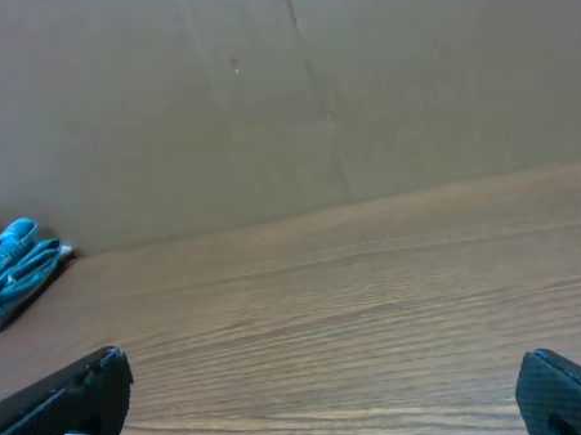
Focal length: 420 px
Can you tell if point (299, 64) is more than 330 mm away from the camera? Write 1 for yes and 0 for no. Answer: 1
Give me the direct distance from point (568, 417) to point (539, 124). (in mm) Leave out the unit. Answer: 552
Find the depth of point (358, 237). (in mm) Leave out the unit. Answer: 542
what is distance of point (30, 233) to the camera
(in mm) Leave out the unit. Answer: 762
